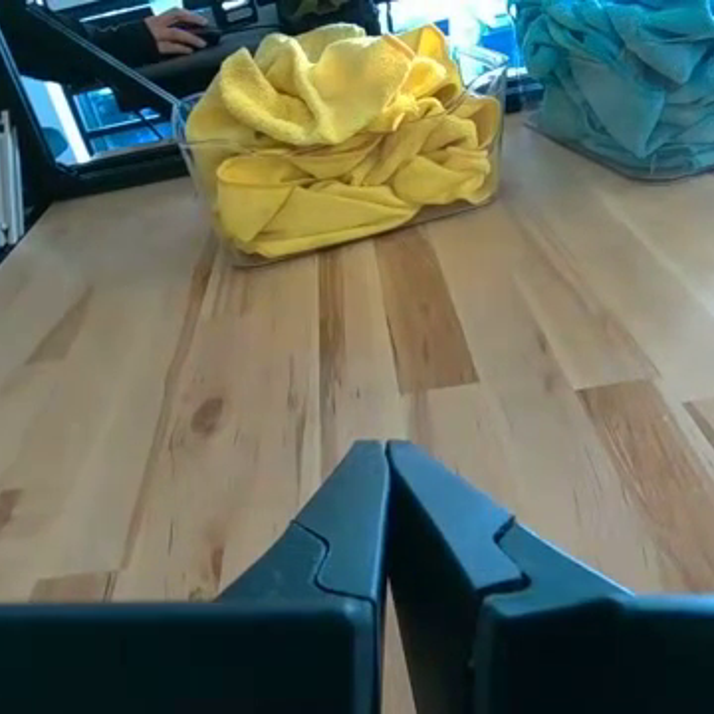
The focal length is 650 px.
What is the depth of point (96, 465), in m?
0.35
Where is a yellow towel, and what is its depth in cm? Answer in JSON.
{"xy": [342, 137], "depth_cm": 44.9}
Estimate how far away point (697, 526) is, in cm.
25.2
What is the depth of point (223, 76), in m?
0.47
